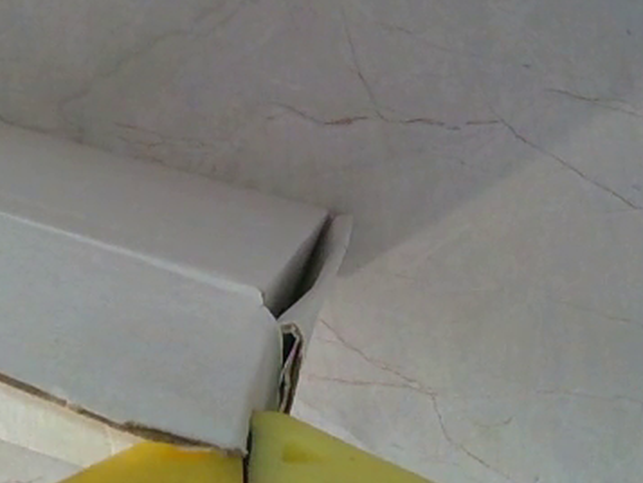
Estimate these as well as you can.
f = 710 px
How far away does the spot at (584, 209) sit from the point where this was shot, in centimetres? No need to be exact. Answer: 22 centimeters
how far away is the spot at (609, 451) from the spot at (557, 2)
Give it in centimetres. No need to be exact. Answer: 13 centimeters
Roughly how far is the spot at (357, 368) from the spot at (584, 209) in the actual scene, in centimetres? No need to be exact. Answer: 8 centimeters
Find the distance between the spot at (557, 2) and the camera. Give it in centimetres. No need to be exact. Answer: 21 centimeters
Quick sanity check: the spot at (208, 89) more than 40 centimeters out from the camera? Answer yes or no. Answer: no
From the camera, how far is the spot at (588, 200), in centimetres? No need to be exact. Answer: 22 centimeters
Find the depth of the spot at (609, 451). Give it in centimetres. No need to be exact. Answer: 23 centimeters
